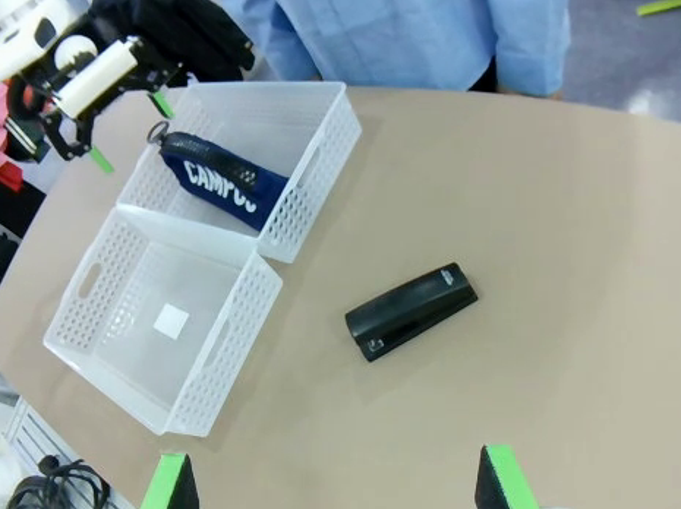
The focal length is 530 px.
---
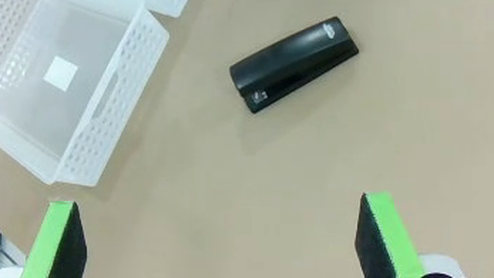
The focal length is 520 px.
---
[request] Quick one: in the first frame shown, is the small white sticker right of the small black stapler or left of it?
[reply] left
